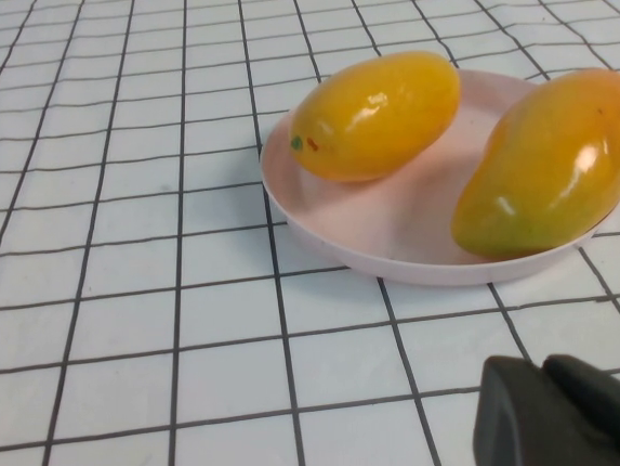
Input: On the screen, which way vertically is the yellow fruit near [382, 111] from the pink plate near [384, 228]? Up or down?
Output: up
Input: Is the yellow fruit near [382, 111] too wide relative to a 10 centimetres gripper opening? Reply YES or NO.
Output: NO
